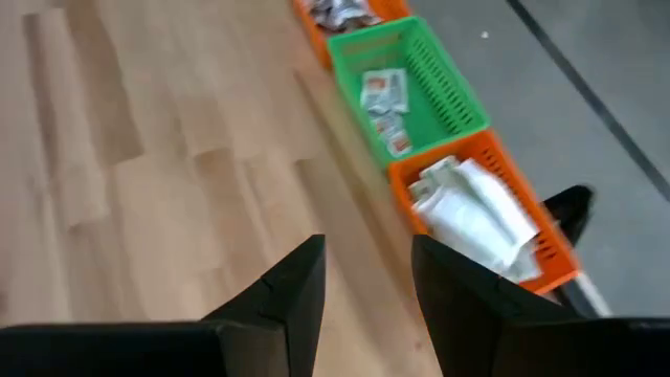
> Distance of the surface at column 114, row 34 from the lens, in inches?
15.5
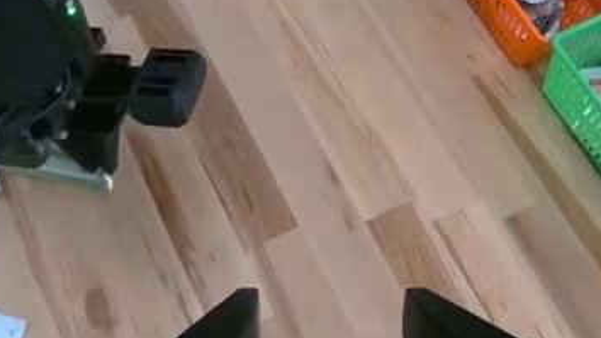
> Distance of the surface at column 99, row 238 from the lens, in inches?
15.5
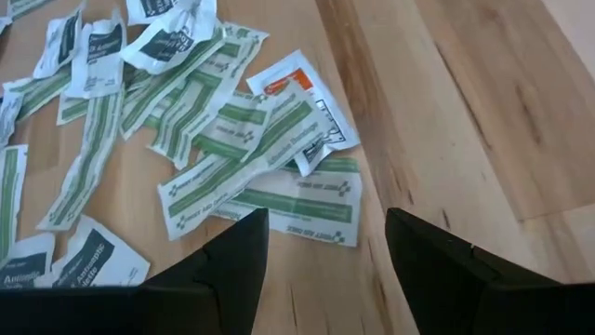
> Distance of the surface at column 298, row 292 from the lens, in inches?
4.8
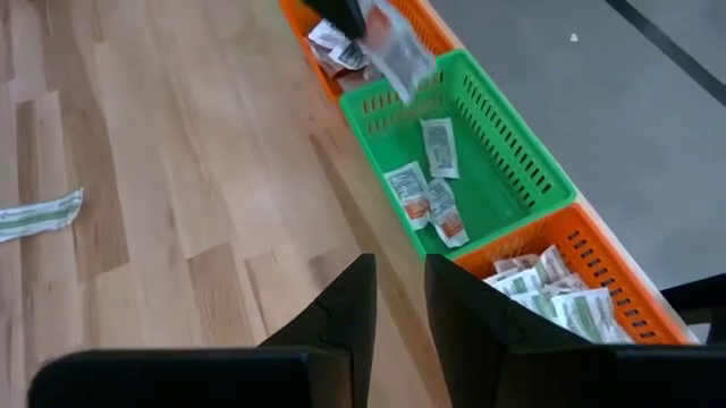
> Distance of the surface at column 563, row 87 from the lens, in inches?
54.2
